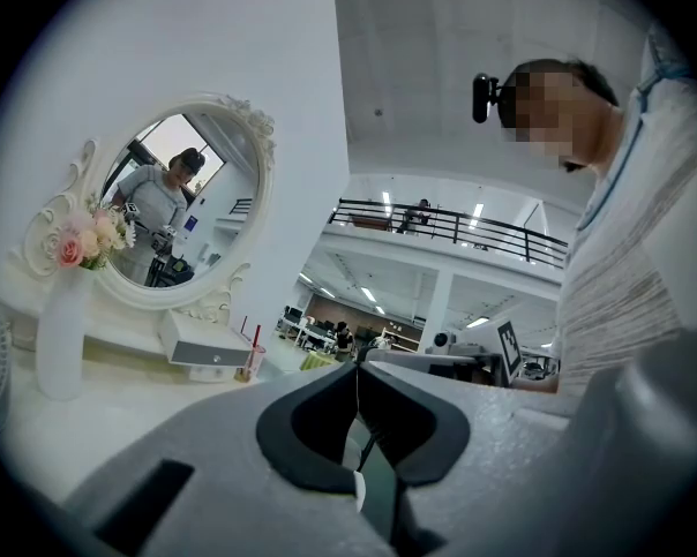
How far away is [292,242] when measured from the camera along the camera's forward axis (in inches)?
32.51

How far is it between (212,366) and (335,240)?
3192 mm

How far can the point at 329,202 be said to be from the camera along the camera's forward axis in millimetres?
1026

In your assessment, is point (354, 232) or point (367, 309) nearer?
point (354, 232)

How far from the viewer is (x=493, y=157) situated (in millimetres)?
2781

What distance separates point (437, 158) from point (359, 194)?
8.193ft

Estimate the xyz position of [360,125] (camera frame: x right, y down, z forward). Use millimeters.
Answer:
(288, -4257, 3887)

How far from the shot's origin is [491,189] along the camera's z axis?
10.899 feet

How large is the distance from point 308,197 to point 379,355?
2.848ft

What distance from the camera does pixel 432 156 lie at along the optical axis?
3.545m

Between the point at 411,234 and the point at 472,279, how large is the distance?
4.488ft

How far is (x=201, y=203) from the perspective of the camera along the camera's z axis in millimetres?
4458

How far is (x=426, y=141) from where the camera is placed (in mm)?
3430

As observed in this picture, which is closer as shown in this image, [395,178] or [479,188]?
[479,188]

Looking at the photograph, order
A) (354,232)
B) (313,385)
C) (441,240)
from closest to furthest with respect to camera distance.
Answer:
1. (313,385)
2. (441,240)
3. (354,232)

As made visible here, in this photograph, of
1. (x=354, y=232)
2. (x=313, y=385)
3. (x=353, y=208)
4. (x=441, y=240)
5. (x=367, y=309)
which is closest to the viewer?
(x=313, y=385)

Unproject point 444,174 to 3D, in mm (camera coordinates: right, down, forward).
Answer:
(2354, -2583, 3566)

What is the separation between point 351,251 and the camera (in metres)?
3.250

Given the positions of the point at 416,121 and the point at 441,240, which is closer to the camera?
the point at 441,240

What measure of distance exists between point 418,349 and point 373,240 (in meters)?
1.969

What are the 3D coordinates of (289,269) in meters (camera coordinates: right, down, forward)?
(-0.302, -0.047, 0.863)

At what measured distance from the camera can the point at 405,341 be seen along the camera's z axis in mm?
5142

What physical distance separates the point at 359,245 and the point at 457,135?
3.640 meters
